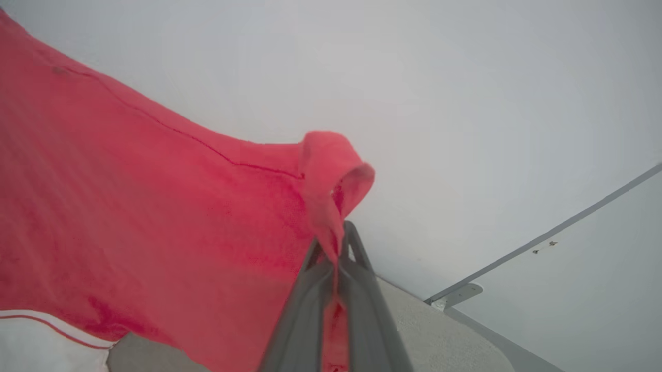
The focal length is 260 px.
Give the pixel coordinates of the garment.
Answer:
(155, 206)

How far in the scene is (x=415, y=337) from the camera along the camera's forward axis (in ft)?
1.330

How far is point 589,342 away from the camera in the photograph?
67.1cm

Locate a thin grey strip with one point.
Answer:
(570, 221)

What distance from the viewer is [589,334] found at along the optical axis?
2.161 ft

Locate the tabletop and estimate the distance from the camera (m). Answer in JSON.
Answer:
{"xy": [445, 336], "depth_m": 0.424}

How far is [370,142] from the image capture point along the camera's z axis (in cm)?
42.6

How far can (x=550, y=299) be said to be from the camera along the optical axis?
588mm

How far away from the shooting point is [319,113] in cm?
42.3

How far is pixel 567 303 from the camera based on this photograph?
0.595 meters
